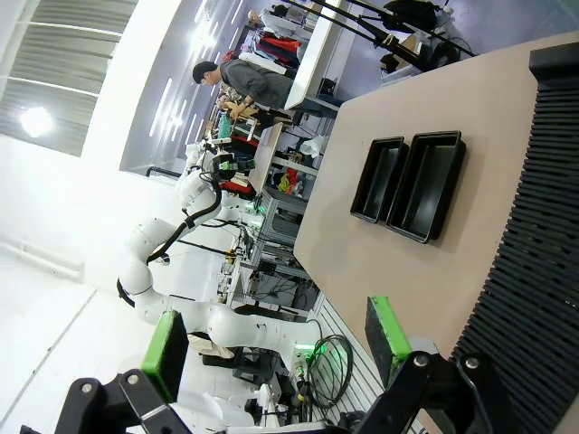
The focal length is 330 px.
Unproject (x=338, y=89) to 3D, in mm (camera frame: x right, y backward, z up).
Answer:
(599, -3768, 1670)

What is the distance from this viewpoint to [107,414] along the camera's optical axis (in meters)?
0.084

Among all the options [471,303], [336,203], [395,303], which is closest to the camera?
[471,303]

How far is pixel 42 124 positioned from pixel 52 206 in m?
1.049

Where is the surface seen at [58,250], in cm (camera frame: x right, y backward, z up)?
(-300.5, -350.7, -33.7)

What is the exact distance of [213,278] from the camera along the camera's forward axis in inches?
107.29

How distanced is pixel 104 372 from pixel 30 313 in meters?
1.157

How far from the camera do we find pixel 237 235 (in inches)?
129.63

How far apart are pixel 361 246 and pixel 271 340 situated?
50.9 cm

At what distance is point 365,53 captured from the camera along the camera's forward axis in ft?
10.547

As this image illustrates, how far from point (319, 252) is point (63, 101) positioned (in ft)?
12.944

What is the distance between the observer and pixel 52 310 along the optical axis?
2.940 meters

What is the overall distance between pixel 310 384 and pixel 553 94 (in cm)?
101.9

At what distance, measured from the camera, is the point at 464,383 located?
0.285 ft

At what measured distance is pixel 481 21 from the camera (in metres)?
1.471

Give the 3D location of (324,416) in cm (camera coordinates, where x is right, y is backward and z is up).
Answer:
(10.6, -89.1, -59.1)

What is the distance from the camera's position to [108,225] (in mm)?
3677

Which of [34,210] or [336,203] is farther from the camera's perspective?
[34,210]

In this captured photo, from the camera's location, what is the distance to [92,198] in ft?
11.665

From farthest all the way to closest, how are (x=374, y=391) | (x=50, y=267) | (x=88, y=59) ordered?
(x=50, y=267) > (x=88, y=59) > (x=374, y=391)

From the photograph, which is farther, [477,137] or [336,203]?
[336,203]

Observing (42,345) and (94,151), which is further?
(94,151)

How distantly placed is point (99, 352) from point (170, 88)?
3773mm
